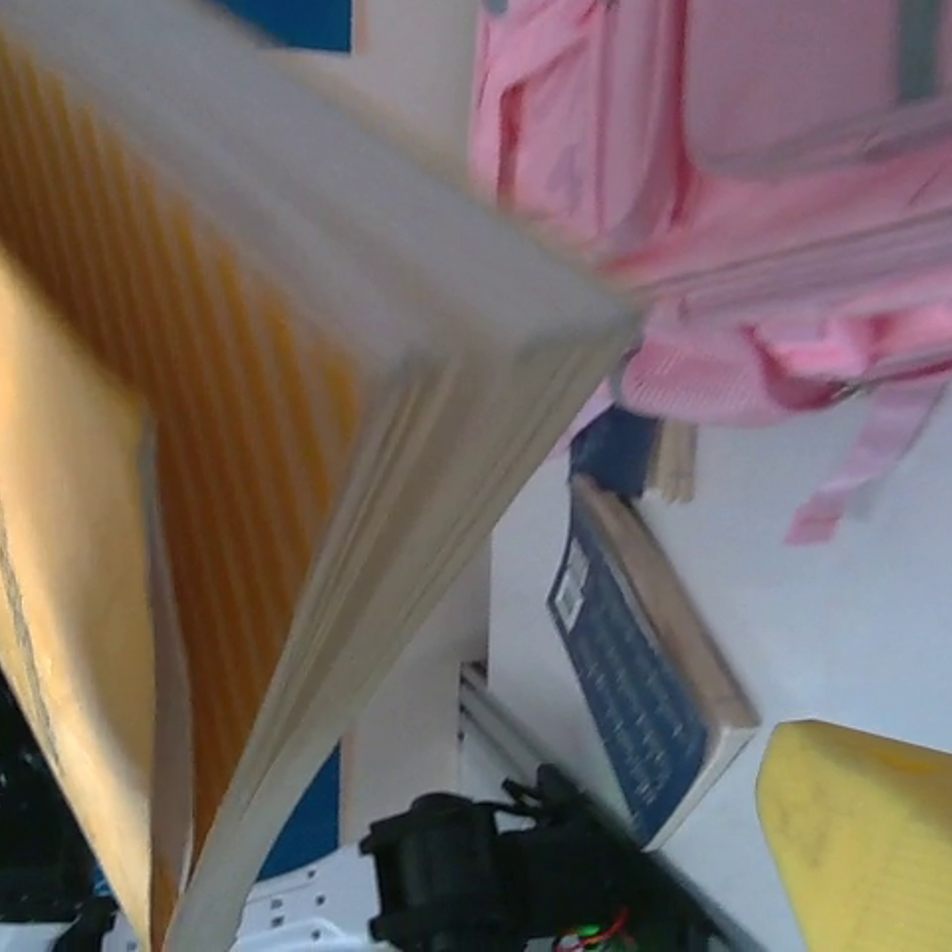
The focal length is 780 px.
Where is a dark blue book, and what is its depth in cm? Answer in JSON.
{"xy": [675, 718], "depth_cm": 40.2}
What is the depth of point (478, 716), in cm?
73.9
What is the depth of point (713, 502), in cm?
39.2
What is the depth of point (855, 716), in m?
0.302
